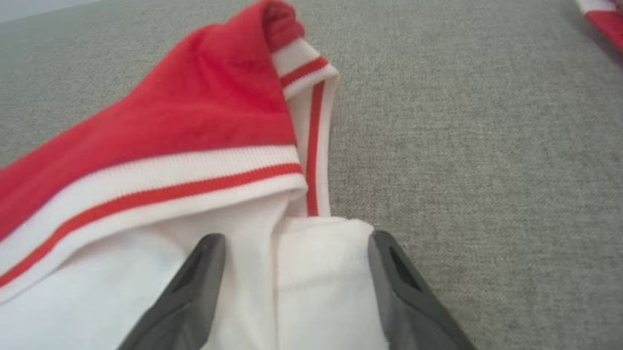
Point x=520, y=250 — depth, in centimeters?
9.9 centimeters
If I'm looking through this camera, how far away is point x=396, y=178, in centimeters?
12.0 centimeters
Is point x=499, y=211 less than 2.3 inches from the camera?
no
